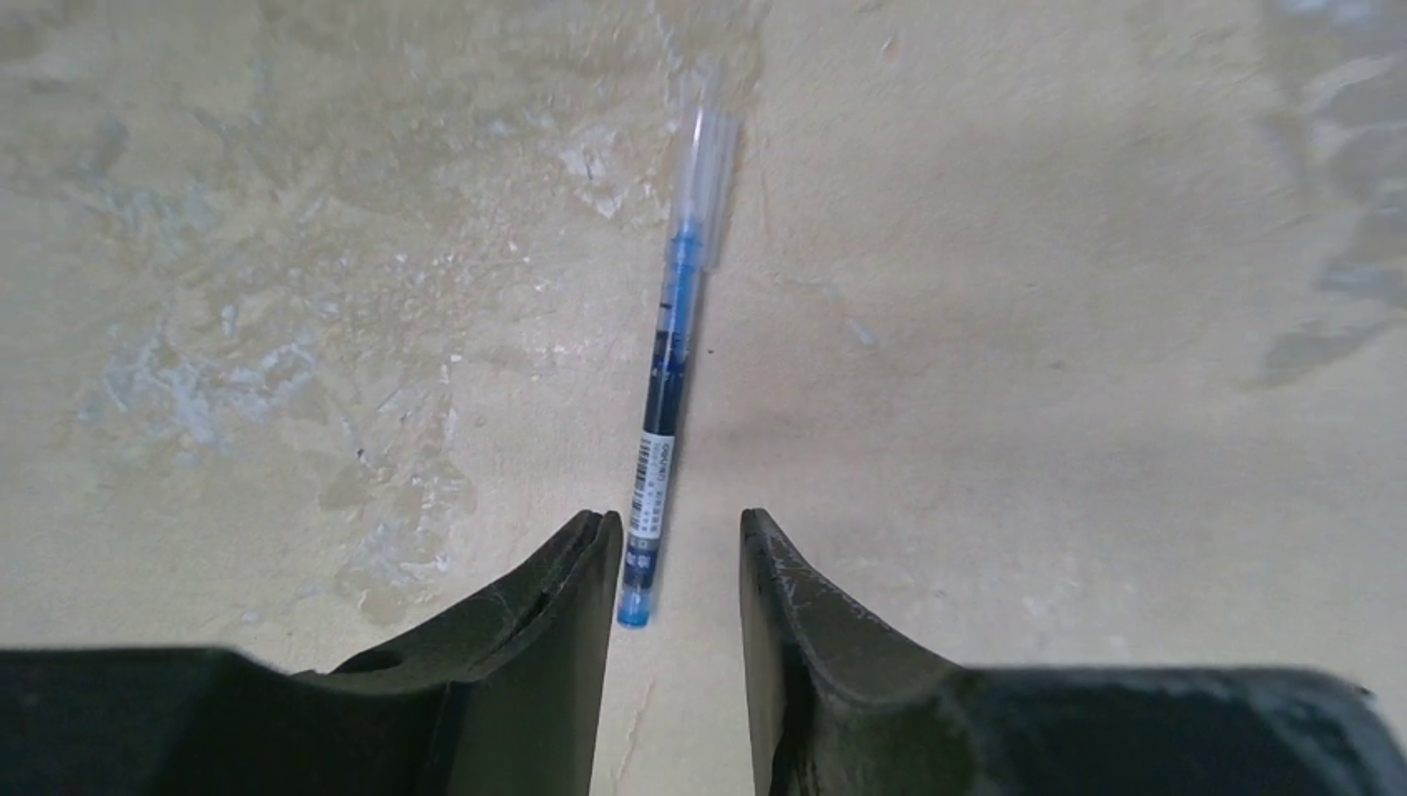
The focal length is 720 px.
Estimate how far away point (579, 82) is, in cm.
19.1
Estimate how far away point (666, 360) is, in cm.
19.3
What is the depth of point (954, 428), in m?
0.198
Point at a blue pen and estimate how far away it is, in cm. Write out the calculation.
Pixel: (710, 131)
Opposite edges: (625, 626), (714, 109)
Size in the image = √((714 - 625)² + (626 - 109)²) = 525 px
Real size ≈ 14.5 cm
Depth = focal length · real size / size in the image = 720 · 14.5 / 525 = 19.9 cm
